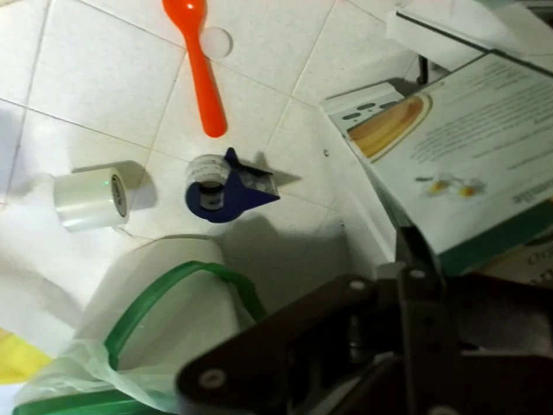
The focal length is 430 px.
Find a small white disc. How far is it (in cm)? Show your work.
Pixel: (219, 42)
Edge pixels: (217, 27), (217, 59)
Size in pixels = 59 − 27 = 32 px
Real size ≈ 2.9 cm
Depth = focal length × real size / size in pixels = 430 × 2.9 / 32 = 39.0 cm
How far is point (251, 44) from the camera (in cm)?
41.3
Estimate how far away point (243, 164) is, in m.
0.475
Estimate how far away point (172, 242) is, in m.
0.487
